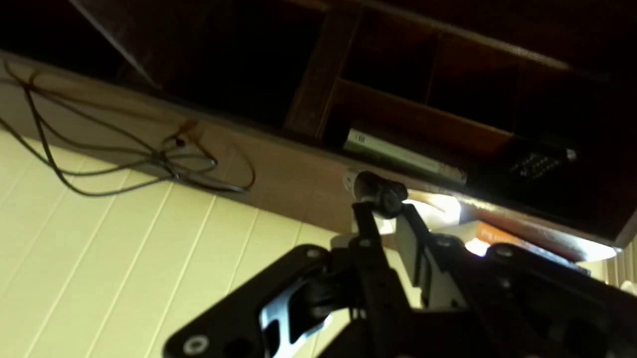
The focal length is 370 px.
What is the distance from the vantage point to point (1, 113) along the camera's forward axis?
1.795 ft

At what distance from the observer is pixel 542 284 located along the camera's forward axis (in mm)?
105

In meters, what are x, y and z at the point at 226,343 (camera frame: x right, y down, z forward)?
(-0.021, 0.037, 0.083)

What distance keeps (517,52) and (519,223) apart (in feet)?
0.823

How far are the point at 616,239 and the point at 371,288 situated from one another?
461mm

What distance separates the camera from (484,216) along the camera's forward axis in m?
0.431

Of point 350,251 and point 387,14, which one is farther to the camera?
point 387,14

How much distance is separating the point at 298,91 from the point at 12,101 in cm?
39.3

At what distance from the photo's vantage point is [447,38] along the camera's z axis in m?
0.521

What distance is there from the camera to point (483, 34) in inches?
20.12

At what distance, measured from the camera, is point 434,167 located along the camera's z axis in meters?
0.515

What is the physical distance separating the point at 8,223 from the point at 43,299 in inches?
5.57

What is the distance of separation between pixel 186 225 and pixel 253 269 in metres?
0.138

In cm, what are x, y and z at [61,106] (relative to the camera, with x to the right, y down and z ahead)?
(-33.2, -9.6, 46.9)

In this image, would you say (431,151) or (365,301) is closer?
(365,301)

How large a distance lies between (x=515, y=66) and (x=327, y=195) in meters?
0.331

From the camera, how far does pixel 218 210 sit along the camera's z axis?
0.649 meters

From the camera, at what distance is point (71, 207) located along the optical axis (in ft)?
2.021

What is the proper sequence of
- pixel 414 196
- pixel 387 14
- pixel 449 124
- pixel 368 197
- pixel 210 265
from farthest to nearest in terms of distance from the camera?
pixel 210 265 > pixel 387 14 > pixel 449 124 > pixel 414 196 > pixel 368 197

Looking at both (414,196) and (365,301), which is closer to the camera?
(365,301)

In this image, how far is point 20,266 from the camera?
574 millimetres

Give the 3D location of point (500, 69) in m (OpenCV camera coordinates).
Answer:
(0.266, -0.166, 0.540)

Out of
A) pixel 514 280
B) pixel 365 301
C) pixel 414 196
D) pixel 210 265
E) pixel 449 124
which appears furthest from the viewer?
pixel 210 265
